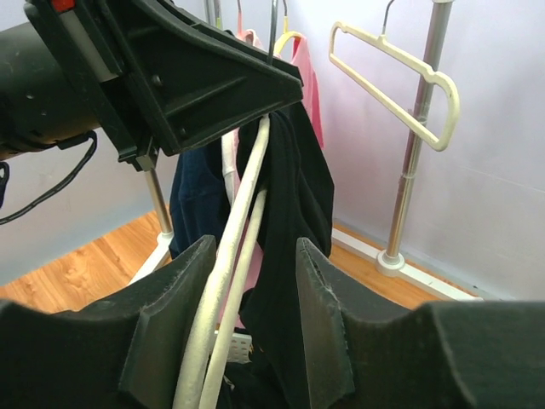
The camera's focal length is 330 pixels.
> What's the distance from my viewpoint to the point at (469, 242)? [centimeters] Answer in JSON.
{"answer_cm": 66.1}
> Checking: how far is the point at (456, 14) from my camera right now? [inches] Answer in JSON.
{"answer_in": 20.3}
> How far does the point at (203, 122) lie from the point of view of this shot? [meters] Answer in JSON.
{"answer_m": 0.186}
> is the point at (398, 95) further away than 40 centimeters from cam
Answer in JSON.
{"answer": true}
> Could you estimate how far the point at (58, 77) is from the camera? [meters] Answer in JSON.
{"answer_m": 0.151}
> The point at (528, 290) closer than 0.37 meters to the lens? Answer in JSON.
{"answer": false}
